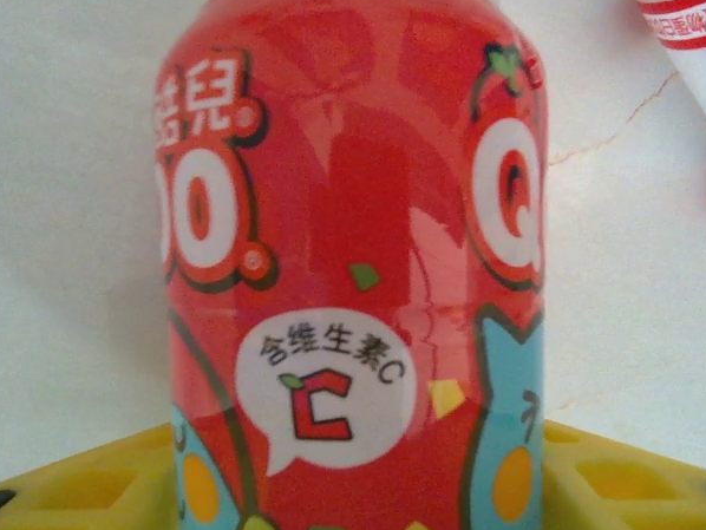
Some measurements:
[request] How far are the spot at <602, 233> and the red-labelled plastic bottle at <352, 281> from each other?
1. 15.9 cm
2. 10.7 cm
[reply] 2.
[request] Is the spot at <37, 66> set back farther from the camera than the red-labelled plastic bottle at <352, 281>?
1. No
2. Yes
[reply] 2.
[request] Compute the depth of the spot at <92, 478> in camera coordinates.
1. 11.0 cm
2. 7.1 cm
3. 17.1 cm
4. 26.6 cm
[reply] 2.
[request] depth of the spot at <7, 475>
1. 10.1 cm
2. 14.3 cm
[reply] 1.
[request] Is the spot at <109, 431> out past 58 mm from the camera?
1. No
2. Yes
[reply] 2.
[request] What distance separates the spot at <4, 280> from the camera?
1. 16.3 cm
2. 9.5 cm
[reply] 2.
